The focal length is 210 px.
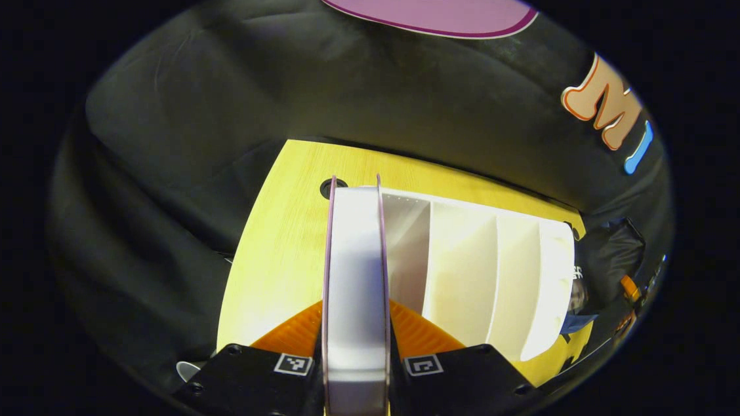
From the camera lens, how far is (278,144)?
340mm

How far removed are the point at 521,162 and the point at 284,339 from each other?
0.422m

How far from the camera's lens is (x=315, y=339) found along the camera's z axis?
0.256 feet

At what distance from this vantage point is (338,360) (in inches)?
2.93

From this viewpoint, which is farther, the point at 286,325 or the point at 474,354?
the point at 286,325

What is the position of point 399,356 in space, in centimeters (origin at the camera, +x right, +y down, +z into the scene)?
(1.4, 7.2, 6.8)

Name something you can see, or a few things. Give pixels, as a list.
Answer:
- white bookshelf [496, 272]
- yellow table [280, 252]
- book [356, 285]

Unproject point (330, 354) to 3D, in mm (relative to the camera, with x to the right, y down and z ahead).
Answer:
(-18, 80, 77)

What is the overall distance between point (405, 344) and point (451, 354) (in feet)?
0.083

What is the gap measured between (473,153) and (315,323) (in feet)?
1.158

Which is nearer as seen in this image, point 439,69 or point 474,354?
point 474,354

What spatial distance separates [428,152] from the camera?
13.63 inches

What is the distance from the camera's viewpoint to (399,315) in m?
0.106

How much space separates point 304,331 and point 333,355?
0.067 feet

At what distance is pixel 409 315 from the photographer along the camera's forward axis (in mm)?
105

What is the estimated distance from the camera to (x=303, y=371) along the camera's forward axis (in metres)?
0.050

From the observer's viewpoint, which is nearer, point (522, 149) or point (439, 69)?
point (439, 69)

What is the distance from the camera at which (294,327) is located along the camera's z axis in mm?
87
